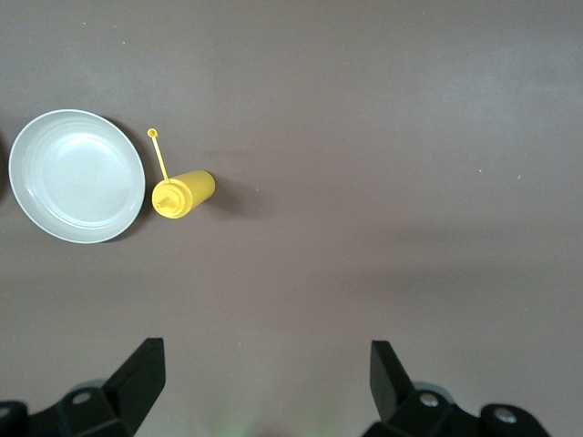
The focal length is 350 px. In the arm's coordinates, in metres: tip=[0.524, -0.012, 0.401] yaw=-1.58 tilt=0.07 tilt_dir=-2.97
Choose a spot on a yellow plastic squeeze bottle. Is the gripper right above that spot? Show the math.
Yellow plastic squeeze bottle: at (177, 195)
Going straight down, the gripper lands at: (281, 211)
Offset right in the picture: about -0.117 m
Offset up in the picture: about 0.044 m
Picture right, in the arm's axes = (cos(yaw), sin(yaw)) = (cos(-1.58), sin(-1.58)) = (-0.009, -1.000)
Picture up, in the arm's axes = (-sin(yaw), cos(yaw)) = (1.000, -0.009)
Move = offset right * picture right + offset up * picture up = -0.117 * (-0.009, -1.000) + 0.044 * (1.000, -0.009) = (0.045, 0.117) m
Goal = tip + move = (0.524, -0.012) + (0.045, 0.117) = (0.569, 0.105) m
Distance to move = sqrt(0.045^2 + 0.117^2) = 0.125 m
Lined up (within 0.02 m)? 0.125 >= 0.02, so no
